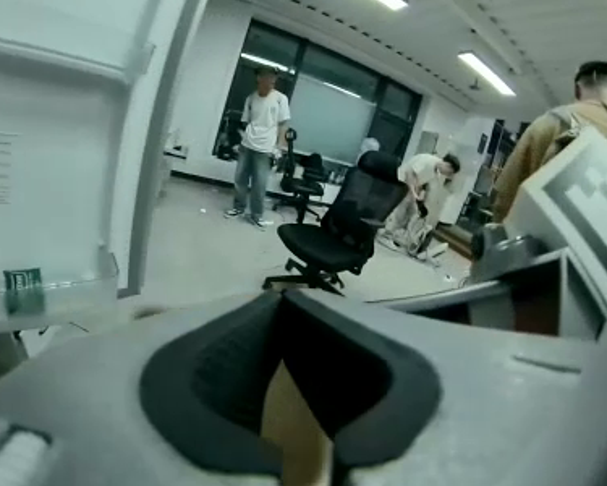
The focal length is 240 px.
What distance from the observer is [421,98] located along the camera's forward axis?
3.899 m

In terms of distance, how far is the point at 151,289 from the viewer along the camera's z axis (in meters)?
1.353

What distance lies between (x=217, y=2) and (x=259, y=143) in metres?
2.317

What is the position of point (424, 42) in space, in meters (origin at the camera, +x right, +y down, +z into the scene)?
(1.784, -2.636, 2.471)

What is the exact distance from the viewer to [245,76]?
113.15 inches

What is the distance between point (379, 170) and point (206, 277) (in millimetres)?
1437

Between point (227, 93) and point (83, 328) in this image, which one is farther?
point (227, 93)

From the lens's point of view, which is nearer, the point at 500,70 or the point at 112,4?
the point at 112,4

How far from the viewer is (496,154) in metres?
4.021

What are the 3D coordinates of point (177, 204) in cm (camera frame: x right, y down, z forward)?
(-136.4, -36.4, 243.1)

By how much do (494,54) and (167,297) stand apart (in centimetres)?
426.3

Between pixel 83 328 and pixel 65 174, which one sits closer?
pixel 65 174

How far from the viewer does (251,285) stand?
175.4 centimetres

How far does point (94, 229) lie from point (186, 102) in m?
3.296

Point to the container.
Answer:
(295, 431)

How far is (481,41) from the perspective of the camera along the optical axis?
193.7 centimetres

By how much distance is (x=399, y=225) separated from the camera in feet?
10.987

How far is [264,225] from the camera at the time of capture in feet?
8.910
